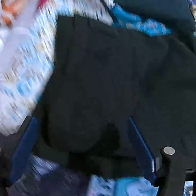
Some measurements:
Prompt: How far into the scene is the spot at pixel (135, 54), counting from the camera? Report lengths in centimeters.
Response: 22.0 centimeters

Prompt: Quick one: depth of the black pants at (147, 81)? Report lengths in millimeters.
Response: 211 millimeters

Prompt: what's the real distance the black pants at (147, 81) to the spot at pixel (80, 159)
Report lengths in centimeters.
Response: 13.0 centimeters

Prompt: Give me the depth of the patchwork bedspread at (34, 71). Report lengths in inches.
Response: 7.0 inches

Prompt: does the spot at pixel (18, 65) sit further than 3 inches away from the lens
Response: yes

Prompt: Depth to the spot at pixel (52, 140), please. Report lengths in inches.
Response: 6.1 inches

